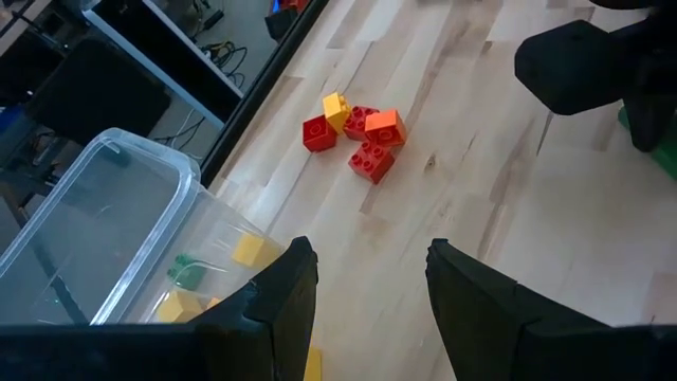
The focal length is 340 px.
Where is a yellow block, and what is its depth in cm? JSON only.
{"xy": [336, 109], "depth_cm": 36.9}
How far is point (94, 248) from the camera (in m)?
0.349
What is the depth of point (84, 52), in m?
2.015
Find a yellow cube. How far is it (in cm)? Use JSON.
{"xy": [180, 308], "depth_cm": 27.0}
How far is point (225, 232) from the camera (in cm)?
29.2
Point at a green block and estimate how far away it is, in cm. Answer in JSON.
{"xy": [186, 274], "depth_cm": 27.2}
